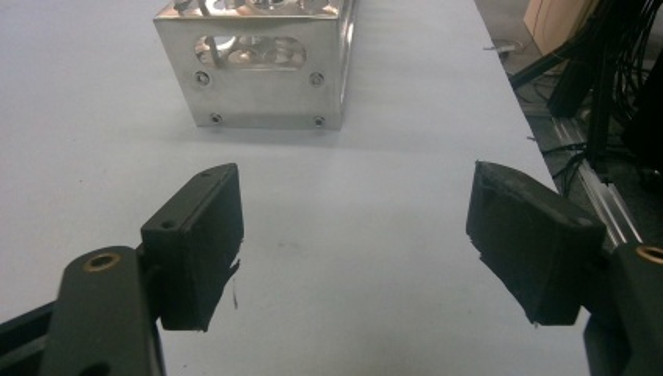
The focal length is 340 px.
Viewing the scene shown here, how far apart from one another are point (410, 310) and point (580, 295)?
7.9 cm

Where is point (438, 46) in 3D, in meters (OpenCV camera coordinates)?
(0.096, -0.126, 0.301)

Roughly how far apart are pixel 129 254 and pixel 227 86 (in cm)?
16.0

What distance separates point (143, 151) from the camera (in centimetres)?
22.0

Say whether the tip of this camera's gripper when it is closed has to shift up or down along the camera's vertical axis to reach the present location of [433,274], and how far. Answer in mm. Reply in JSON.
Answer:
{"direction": "down", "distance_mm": 32}

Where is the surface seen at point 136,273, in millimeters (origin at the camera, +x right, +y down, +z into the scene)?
(-36, 16, 63)

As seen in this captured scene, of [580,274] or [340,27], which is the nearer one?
[580,274]

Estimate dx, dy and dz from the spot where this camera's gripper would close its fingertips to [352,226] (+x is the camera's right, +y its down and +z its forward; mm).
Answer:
(2, 13, 59)

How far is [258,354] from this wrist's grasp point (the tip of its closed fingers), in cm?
7.2

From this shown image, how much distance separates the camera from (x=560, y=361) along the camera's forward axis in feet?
0.415

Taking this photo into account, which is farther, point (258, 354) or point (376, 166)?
point (376, 166)

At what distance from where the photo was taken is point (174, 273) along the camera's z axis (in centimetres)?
7.0

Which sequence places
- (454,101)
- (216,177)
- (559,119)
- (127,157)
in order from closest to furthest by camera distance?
(216,177)
(127,157)
(454,101)
(559,119)

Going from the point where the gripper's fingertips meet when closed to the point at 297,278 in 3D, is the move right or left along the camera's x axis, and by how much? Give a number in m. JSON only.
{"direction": "left", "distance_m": 0.024}

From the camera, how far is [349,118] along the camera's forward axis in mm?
233

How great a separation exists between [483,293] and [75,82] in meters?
0.342

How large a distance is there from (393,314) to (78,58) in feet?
1.173

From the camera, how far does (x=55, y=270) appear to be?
163 mm

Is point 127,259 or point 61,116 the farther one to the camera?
point 61,116

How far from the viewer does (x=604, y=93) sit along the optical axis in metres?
1.095

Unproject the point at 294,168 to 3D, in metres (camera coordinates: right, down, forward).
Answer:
(-0.022, -0.012, 0.202)

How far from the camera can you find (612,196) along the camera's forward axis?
1025mm

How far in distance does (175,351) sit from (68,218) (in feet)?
0.356

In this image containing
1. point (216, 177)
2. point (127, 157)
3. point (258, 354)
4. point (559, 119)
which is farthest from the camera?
point (559, 119)

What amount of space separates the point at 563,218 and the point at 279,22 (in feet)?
0.529

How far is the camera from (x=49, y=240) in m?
0.175

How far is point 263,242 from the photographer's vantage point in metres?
0.168
